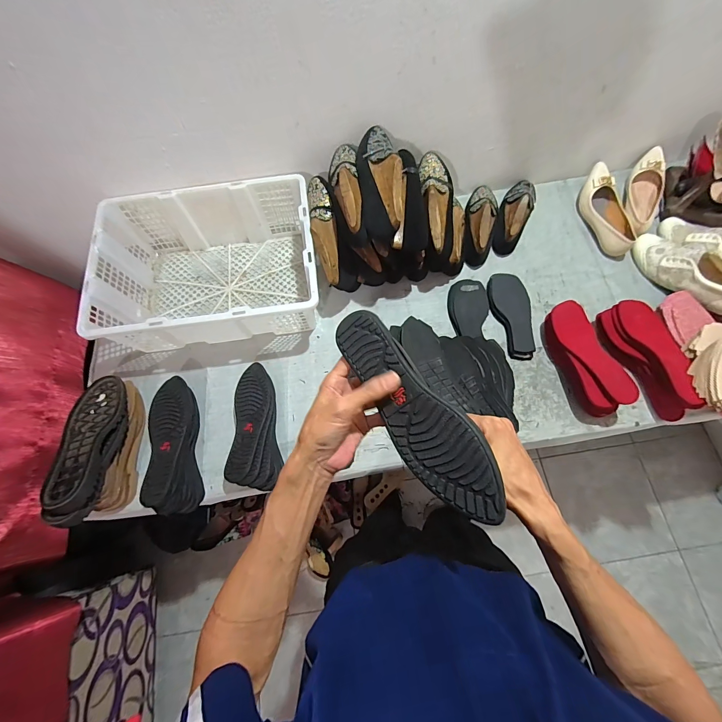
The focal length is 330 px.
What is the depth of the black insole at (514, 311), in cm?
78.8
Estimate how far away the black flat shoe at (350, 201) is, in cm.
69.1
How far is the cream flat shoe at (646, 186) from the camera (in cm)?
85.4
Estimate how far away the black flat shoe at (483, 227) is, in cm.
85.2
